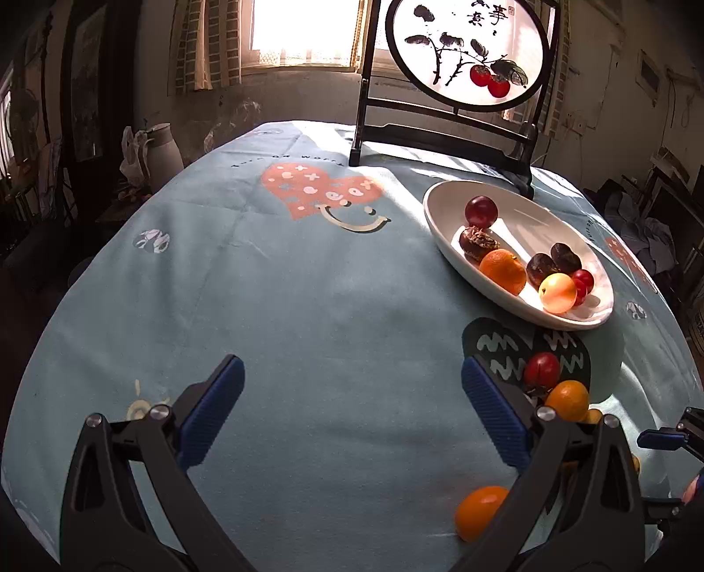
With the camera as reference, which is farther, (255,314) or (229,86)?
(229,86)

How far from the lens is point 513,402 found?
0.074 meters

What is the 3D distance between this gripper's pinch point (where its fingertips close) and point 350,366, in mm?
40

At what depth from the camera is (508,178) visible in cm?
49.4

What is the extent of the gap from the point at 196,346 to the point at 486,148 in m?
0.560

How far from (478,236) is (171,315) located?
275mm

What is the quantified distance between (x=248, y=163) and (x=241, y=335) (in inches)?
11.24

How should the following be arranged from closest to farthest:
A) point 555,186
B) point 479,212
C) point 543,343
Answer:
point 543,343 < point 479,212 < point 555,186

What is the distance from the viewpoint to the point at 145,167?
2.067ft

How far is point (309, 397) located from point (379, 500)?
0.073m

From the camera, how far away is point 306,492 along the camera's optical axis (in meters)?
0.107

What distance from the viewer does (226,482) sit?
102mm

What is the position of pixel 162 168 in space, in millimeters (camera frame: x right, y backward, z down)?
(-619, -667, -362)

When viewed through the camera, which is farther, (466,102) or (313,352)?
(466,102)

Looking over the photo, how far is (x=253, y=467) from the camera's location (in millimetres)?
112

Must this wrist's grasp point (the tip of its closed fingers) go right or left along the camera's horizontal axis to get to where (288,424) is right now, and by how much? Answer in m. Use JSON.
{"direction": "left", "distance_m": 0.035}

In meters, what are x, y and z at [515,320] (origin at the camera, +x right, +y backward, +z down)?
(0.143, -0.205, 0.036)

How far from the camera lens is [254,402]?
140 mm

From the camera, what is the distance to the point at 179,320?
0.168 meters

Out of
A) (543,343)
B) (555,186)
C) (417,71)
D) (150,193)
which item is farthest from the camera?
(150,193)

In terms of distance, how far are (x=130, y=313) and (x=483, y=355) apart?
0.277 metres

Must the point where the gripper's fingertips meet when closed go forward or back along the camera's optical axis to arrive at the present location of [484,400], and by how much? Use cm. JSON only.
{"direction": "back", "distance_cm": 4.2}

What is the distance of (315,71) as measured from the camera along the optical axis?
2.705 ft

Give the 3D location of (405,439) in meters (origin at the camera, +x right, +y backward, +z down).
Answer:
(0.030, -0.134, 0.092)

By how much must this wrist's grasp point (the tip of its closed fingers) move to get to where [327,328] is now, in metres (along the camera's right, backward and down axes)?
(-0.017, -0.052, -0.001)

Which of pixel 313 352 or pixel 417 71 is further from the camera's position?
pixel 417 71

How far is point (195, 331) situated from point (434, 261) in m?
0.214
